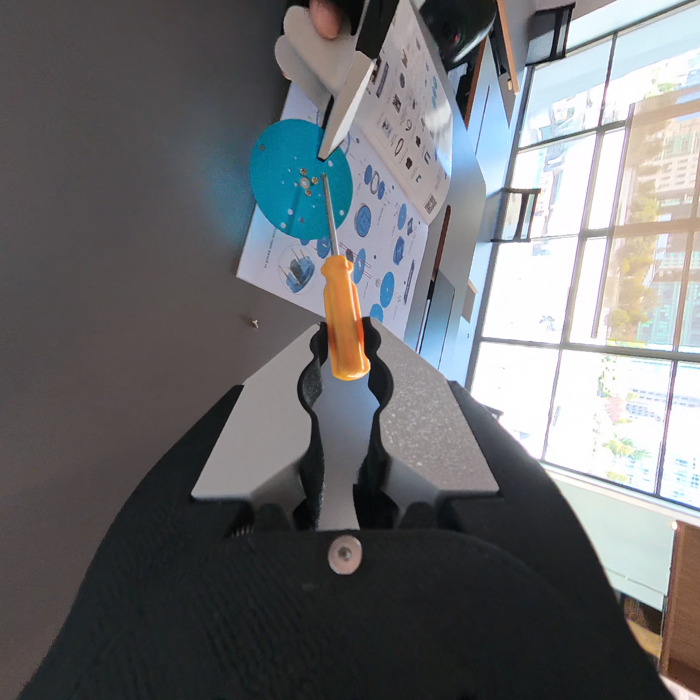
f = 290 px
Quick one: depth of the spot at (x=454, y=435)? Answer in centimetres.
7.7 centimetres.

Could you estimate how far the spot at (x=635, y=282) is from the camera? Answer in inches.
109.1 inches.

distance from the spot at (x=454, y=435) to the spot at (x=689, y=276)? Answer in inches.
153.7 inches.

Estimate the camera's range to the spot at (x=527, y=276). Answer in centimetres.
337.2 centimetres.

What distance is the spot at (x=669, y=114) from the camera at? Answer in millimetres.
2852 millimetres.

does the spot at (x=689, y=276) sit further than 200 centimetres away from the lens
Yes.

